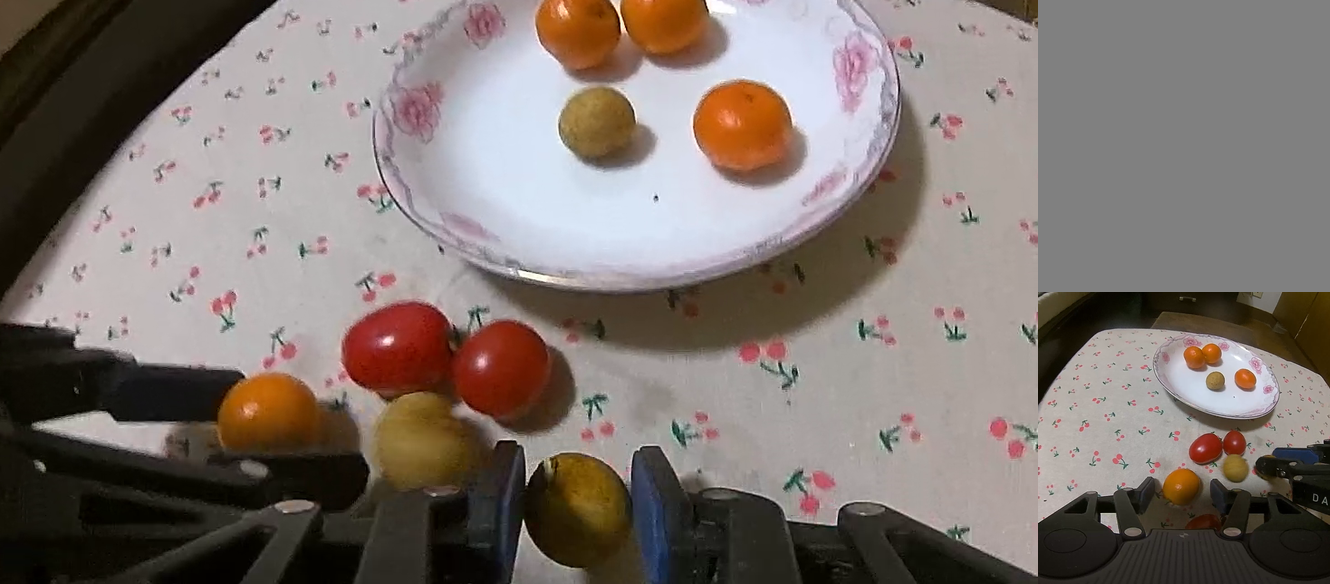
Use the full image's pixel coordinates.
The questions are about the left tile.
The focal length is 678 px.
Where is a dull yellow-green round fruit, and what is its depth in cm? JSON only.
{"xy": [577, 507], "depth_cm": 13.4}
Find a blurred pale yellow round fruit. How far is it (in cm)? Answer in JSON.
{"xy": [424, 441], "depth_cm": 17.6}
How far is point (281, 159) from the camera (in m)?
0.283
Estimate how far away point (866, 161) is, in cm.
18.6
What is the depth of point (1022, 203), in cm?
20.4
